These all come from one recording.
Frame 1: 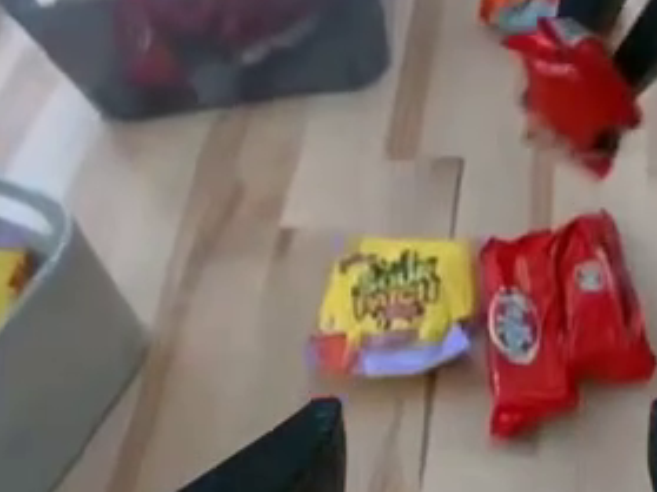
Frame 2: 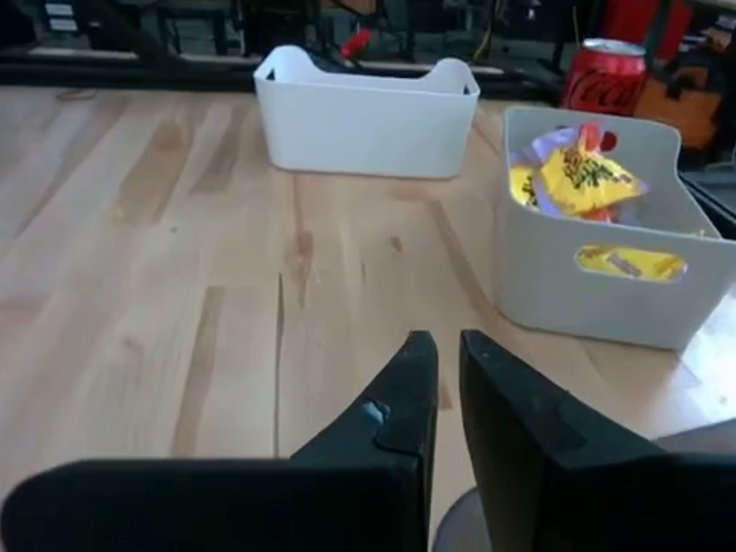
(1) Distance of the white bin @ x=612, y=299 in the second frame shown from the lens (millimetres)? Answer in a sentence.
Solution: Measured from the camera, the white bin @ x=612, y=299 in the second frame shown is 268 mm away.
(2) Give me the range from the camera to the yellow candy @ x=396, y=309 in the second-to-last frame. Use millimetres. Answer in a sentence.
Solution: The depth of the yellow candy @ x=396, y=309 in the second-to-last frame is 318 mm.
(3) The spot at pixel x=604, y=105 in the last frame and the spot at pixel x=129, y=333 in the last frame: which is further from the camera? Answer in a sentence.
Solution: Of the spot at pixel x=604, y=105 in the last frame and the spot at pixel x=129, y=333 in the last frame, the one with the larger depth is the spot at pixel x=604, y=105 in the last frame.
